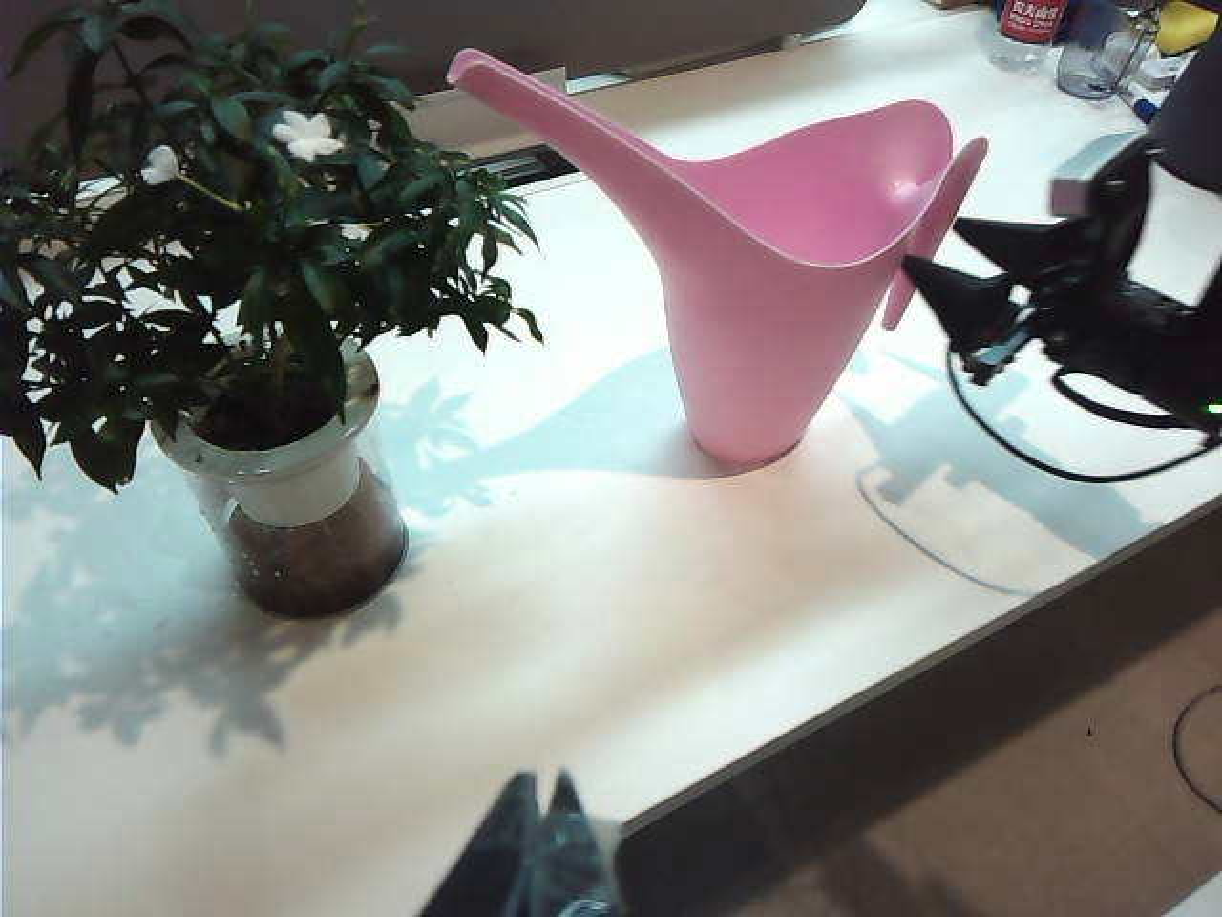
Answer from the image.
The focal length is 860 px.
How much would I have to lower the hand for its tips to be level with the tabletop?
The tips are 36.3 centimetres up.

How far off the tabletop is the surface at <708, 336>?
It's 13.4 centimetres up.

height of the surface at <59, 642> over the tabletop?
It's 0.0 centimetres up.

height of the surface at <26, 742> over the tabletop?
It's 0.0 centimetres up.

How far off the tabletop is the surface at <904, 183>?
It's 18.8 centimetres up.

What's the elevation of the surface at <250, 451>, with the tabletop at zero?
Its height is 13.7 centimetres.

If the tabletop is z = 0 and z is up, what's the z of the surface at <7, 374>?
Its height is 23.3 centimetres.

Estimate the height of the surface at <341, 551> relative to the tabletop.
It's 4.4 centimetres up.

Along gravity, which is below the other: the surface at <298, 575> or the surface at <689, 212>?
It's the surface at <298, 575>.

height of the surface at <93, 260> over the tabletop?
Its height is 25.7 centimetres.

